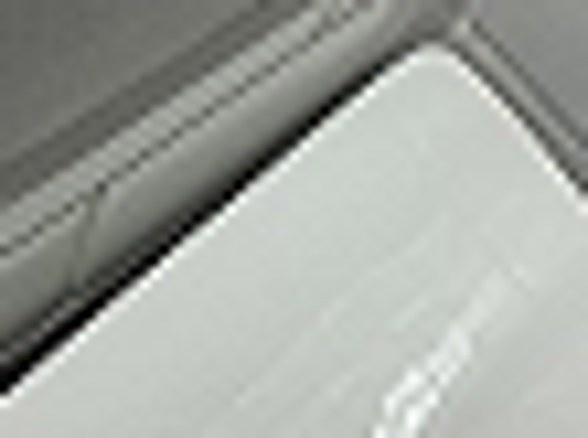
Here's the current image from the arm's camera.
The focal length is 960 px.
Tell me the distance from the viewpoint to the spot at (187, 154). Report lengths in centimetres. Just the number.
28.3
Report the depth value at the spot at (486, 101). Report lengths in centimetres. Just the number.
34.5
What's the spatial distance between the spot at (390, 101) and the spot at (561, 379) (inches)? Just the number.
4.3
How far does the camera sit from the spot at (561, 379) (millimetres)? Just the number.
300
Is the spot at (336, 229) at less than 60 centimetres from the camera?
yes
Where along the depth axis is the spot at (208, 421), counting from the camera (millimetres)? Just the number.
261
